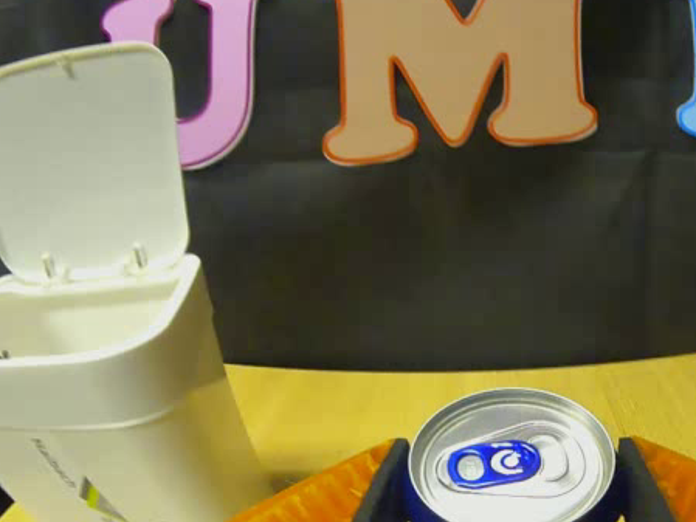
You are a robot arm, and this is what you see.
[request] Distance of the pop can at x=512, y=493 from the lens?
[a] 19.9 centimeters
[b] 6.2 centimeters
[c] 11.2 centimeters
[d] 3.5 centimeters
[reply] [c] 11.2 centimeters
[request] What's the depth to pixel x=206, y=89?
[a] 59.4 centimeters
[b] 28.8 centimeters
[c] 252.7 centimeters
[d] 122.5 centimeters
[reply] [a] 59.4 centimeters
[request] Give me the range from the camera to pixel x=648, y=115.
[a] 11.3 centimeters
[b] 95.0 centimeters
[c] 23.0 centimeters
[d] 46.8 centimeters
[reply] [d] 46.8 centimeters
